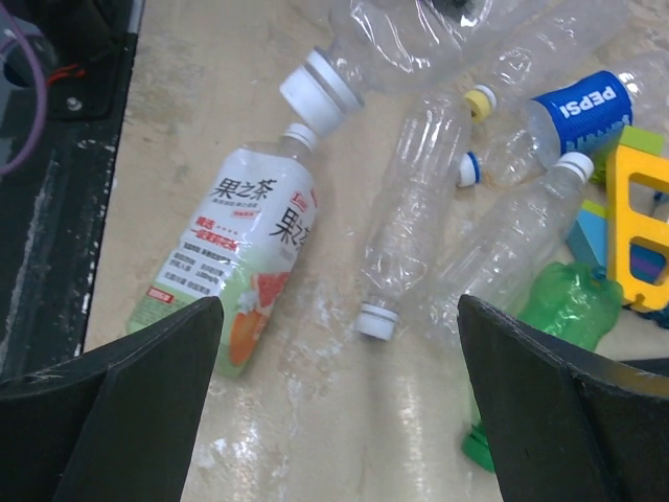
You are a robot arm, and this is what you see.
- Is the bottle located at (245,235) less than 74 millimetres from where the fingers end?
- no
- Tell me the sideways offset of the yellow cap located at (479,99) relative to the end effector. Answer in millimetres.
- right 128 millimetres
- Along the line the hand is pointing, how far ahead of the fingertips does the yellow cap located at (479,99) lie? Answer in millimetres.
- about 275 millimetres
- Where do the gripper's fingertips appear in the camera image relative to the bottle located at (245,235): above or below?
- below
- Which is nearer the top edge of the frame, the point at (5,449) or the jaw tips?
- the jaw tips
